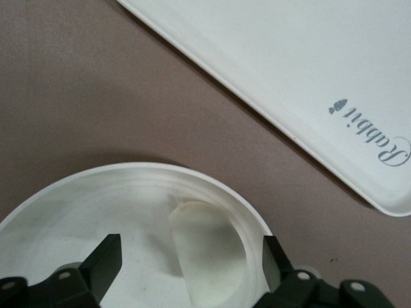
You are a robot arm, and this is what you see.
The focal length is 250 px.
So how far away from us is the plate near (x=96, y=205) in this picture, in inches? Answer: 6.3 in
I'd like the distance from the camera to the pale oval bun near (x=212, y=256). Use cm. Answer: 16.5 cm
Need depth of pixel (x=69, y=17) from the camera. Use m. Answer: 0.150 m
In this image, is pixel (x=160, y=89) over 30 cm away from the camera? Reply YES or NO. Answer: NO
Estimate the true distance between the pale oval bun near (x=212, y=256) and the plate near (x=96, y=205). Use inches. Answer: 3.3 in
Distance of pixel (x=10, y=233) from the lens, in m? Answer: 0.143 m
